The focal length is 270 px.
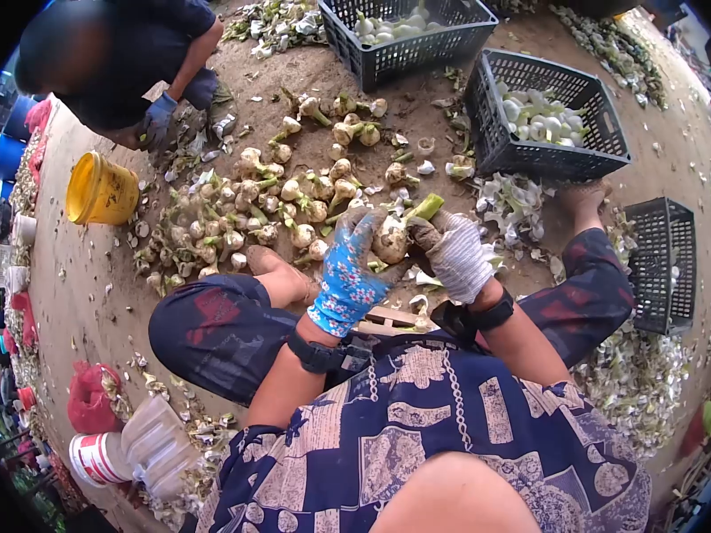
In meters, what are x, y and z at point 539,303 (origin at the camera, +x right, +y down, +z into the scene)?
(0.342, 0.069, 0.423)

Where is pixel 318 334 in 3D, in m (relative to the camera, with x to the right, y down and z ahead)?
(-0.042, 0.078, 0.305)

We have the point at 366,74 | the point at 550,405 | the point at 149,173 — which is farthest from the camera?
the point at 149,173

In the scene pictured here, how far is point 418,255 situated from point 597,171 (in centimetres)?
73.2

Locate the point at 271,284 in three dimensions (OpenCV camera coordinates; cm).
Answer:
(-16.2, 3.4, 50.9)

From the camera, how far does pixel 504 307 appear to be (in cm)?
27.5

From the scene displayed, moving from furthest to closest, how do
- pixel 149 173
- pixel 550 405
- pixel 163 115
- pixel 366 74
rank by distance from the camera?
pixel 149 173 → pixel 366 74 → pixel 163 115 → pixel 550 405

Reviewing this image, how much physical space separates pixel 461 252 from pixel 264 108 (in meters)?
0.787

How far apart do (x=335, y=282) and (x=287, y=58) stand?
0.884 m

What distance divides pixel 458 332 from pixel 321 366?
0.177 m

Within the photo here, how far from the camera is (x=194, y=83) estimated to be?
53.7cm

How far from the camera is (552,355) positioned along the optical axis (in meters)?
0.266

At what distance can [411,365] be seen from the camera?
0.283m

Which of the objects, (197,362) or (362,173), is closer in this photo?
(197,362)

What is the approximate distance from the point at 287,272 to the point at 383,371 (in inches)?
14.82

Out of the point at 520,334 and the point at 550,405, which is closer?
the point at 550,405

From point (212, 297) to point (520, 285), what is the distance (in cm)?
73.2

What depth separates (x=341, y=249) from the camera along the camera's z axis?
291mm

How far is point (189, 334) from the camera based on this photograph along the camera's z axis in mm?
280

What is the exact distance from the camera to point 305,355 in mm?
304

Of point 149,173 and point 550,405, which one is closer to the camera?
point 550,405

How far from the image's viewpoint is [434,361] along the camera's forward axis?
0.293 m

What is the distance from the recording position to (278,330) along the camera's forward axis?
367mm
